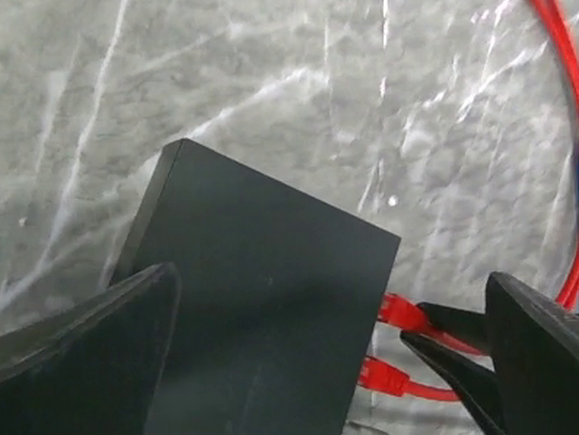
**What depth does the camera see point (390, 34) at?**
0.280 m

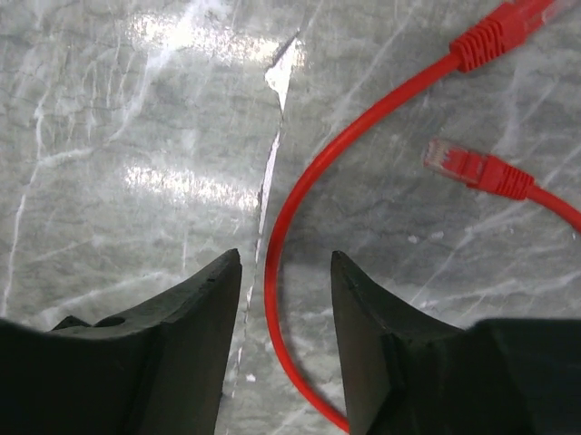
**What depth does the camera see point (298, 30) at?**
0.135 m

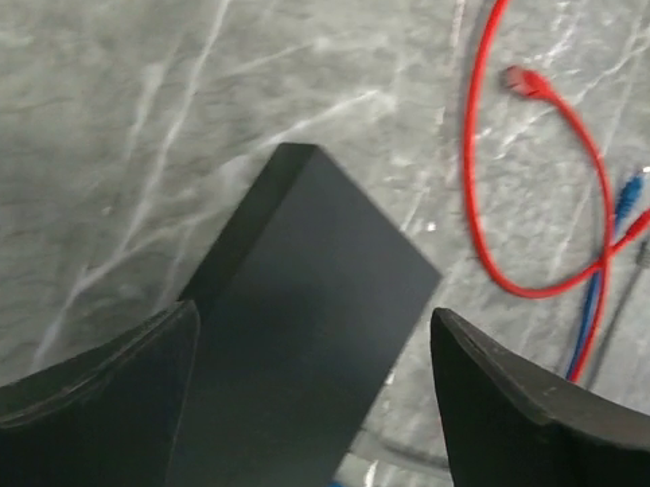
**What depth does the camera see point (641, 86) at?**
0.412 m

